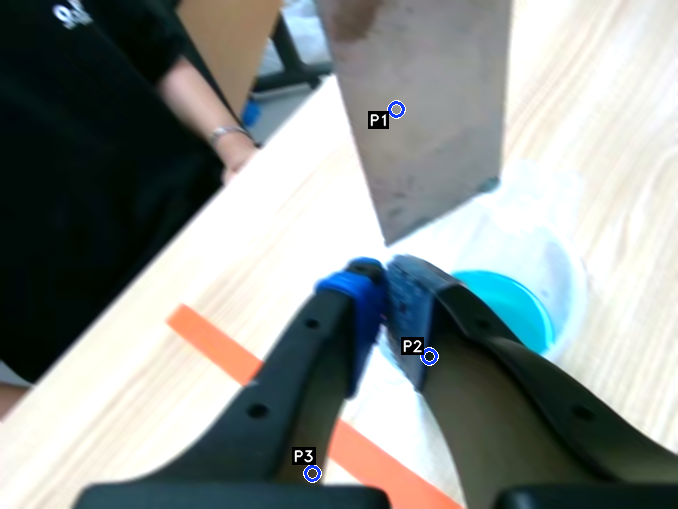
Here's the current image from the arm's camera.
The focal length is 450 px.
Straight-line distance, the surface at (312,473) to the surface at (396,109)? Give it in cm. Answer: approx. 7.7 centimeters
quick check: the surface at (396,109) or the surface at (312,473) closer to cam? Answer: the surface at (312,473)
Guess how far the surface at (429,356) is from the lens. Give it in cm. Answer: approx. 10.4 centimeters
